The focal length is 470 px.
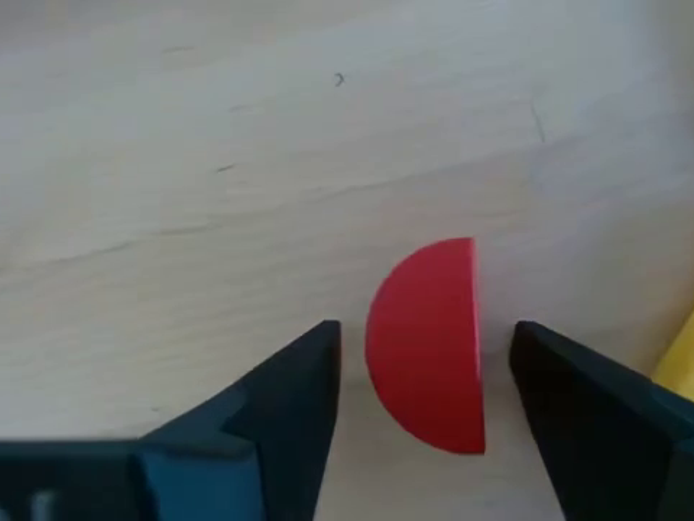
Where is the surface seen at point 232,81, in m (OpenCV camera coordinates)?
(-0.028, -0.044, 0.119)

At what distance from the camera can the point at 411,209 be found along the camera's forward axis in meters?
0.107

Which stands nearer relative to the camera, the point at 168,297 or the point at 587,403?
the point at 587,403

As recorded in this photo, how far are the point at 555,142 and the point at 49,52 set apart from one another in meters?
0.132

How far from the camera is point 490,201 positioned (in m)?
0.104

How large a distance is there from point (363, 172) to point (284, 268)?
29mm

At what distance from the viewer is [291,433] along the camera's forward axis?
0.219 feet

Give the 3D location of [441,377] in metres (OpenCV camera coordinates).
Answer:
(0.017, 0.021, 0.084)

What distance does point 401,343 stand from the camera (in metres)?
0.086

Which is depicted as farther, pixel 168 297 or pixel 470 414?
pixel 168 297

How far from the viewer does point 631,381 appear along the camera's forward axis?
0.069m

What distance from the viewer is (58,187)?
4.92 inches

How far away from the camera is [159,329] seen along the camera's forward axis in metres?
0.115

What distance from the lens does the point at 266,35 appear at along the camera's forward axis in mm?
118

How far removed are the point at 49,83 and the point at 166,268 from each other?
0.061 metres

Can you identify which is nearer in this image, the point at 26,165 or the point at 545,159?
the point at 545,159

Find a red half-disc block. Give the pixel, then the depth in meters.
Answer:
[427,348], 0.085 meters

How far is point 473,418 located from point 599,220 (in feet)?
0.173
